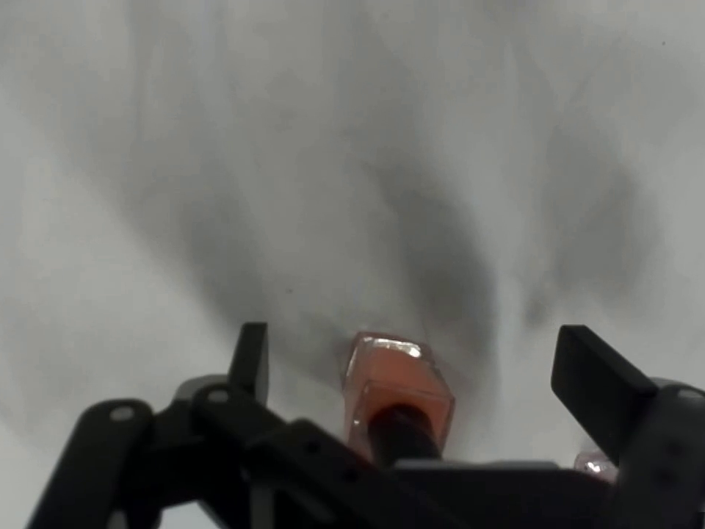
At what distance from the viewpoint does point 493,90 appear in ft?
0.569

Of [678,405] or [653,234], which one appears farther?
[653,234]

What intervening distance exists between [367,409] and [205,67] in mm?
116

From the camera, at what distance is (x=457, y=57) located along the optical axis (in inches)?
6.71

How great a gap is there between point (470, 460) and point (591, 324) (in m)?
0.066

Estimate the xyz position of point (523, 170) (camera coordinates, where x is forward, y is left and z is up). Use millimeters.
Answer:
(180, -55, 31)

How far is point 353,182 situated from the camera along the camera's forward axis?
7.00 inches

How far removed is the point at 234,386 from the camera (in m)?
0.118

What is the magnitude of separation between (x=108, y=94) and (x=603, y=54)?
155 millimetres

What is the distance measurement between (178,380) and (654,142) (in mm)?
178

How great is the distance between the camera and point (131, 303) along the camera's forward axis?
0.184 m

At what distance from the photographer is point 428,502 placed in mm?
77

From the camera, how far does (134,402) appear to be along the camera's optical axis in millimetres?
108

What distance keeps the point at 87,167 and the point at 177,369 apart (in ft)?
0.250

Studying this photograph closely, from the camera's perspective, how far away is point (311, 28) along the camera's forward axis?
0.166m

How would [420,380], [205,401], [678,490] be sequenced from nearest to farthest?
[678,490], [205,401], [420,380]

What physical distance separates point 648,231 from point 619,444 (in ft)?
0.271

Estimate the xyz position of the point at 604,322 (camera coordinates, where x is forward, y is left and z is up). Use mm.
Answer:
(193, -86, -20)

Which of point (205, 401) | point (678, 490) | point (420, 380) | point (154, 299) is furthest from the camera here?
point (154, 299)

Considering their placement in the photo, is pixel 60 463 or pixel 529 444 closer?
pixel 60 463

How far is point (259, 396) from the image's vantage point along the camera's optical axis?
0.433 feet

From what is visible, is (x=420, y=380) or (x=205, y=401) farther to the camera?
(x=420, y=380)

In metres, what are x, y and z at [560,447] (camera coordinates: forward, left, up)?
(0.204, -0.076, -0.067)
